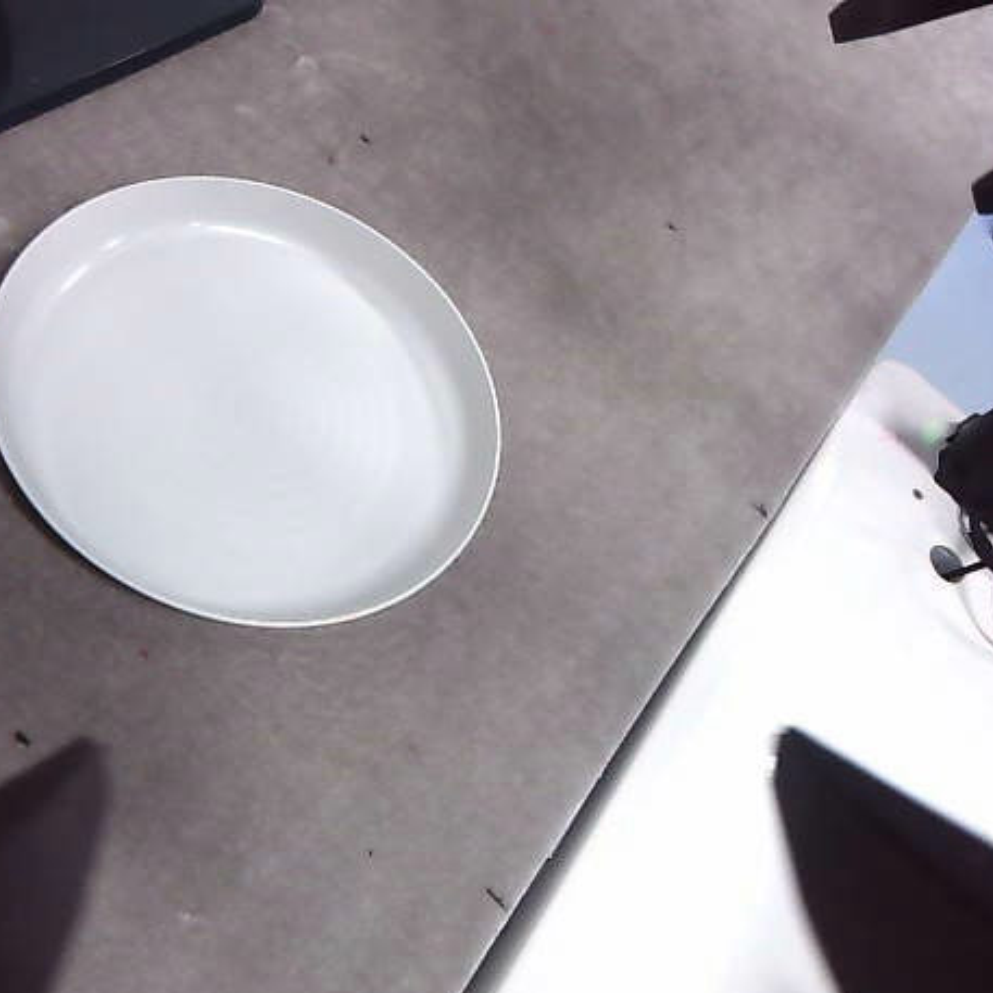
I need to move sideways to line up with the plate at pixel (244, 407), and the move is 8 centimetres to the left.
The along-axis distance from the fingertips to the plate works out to 26 centimetres.
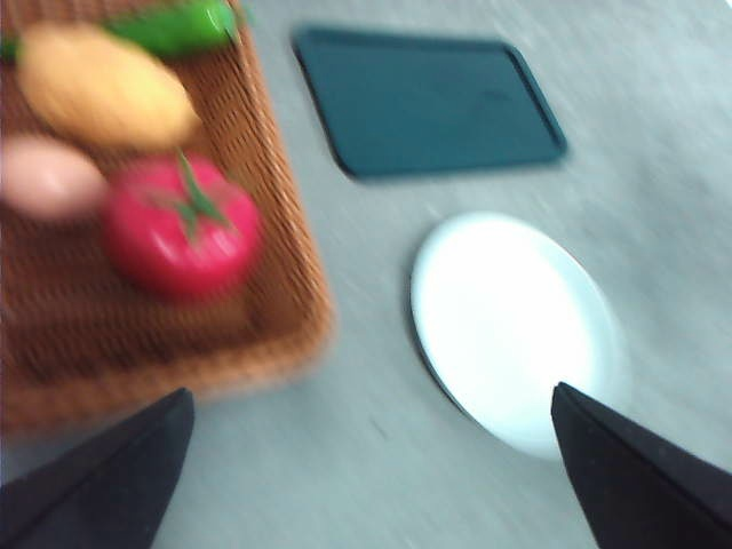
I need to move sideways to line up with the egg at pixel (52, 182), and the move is 18 centimetres to the left.
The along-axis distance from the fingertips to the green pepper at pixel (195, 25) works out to 28 centimetres.
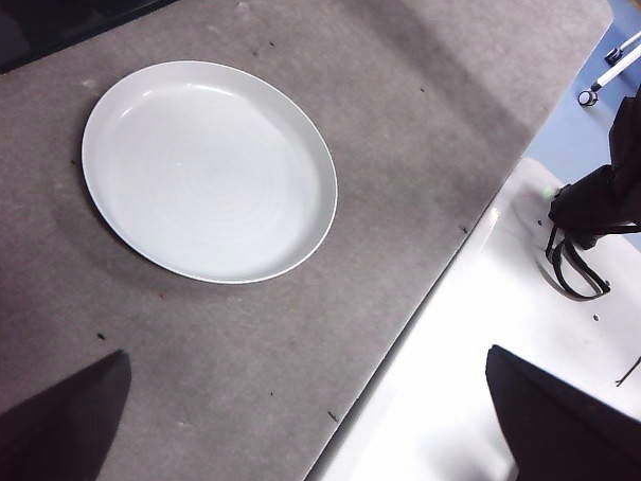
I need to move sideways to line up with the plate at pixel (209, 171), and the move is 8 centimetres to the left.
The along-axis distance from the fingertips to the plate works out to 26 centimetres.
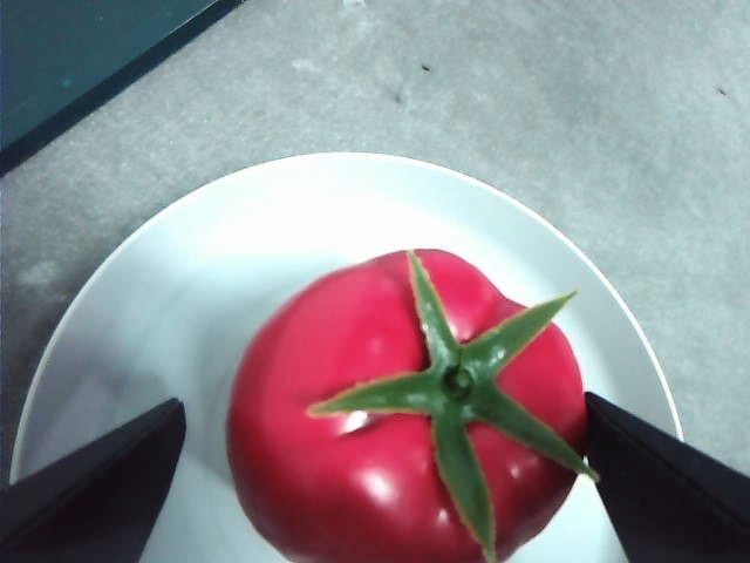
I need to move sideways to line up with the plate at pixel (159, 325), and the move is 7 centimetres to the left.
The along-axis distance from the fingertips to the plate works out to 4 centimetres.
